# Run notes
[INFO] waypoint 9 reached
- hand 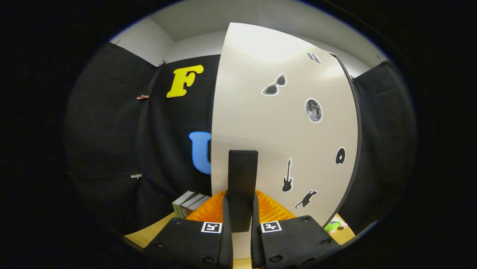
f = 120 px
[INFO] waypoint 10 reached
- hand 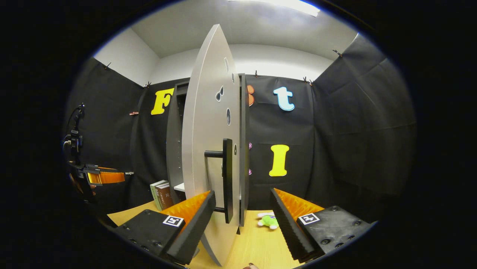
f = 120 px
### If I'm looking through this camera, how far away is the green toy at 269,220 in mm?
Approx. 499 millimetres

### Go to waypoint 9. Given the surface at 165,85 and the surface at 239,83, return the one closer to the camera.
The surface at 239,83

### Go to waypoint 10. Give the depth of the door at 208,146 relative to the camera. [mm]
Approx. 167 millimetres

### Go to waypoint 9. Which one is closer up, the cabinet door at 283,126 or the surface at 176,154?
The cabinet door at 283,126

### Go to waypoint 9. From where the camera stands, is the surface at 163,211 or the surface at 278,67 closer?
The surface at 278,67

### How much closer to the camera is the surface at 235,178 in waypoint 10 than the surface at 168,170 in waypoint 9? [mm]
301 millimetres

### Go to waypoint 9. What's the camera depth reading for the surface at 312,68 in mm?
Approx. 156 millimetres

